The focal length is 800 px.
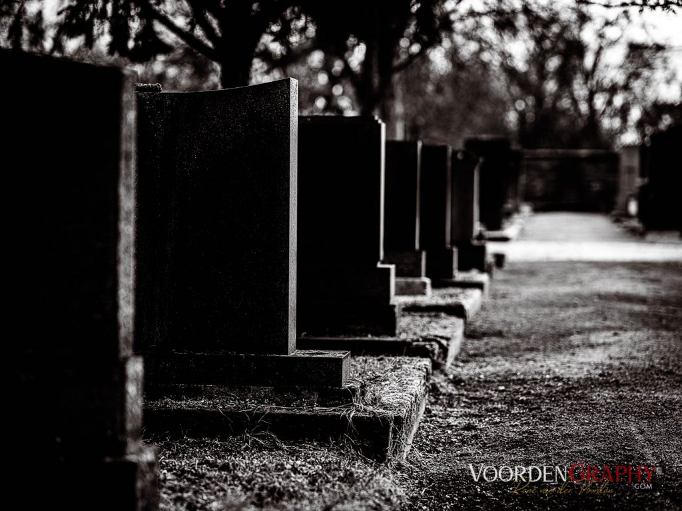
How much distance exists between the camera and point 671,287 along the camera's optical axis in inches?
351

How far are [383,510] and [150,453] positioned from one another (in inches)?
33.0

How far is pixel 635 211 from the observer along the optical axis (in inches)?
856

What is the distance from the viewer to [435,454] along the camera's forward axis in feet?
11.2

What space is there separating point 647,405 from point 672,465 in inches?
36.4

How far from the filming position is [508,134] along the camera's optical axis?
39.3 metres

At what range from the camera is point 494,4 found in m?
9.85

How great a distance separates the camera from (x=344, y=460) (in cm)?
295

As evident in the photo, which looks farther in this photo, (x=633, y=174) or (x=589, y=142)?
(x=589, y=142)

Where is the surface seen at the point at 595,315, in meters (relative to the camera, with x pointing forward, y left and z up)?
(6.94, -2.22, -0.52)

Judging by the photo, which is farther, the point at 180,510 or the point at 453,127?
the point at 453,127

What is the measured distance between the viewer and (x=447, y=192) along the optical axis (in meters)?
7.20

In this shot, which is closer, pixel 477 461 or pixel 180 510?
pixel 180 510

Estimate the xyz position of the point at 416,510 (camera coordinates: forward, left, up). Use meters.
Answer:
(2.76, -0.26, -0.88)

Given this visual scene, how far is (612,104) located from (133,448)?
1493 inches

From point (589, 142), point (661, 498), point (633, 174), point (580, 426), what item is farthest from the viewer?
point (589, 142)

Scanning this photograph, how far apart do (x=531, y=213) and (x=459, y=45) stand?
1496 cm

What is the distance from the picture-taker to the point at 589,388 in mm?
4430

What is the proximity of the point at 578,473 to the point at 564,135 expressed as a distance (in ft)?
124

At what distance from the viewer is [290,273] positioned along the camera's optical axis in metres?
3.35

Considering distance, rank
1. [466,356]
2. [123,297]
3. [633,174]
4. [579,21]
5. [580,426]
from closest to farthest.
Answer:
1. [123,297]
2. [580,426]
3. [466,356]
4. [579,21]
5. [633,174]

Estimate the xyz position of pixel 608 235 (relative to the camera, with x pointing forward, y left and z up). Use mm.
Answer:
(17531, -5879, 447)

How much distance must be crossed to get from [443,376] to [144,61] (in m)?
3.13
